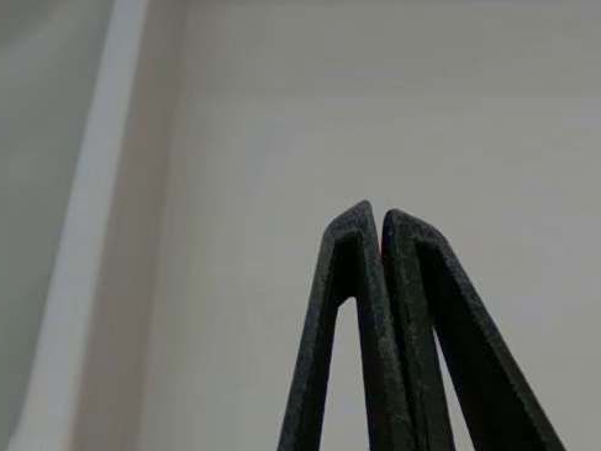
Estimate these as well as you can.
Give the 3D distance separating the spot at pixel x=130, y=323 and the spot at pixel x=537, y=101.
0.214 m.
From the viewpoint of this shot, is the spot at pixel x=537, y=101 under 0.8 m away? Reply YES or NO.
YES.
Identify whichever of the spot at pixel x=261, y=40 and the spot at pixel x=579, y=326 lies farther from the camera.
The spot at pixel x=261, y=40.
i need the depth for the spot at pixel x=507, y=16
0.410 m.
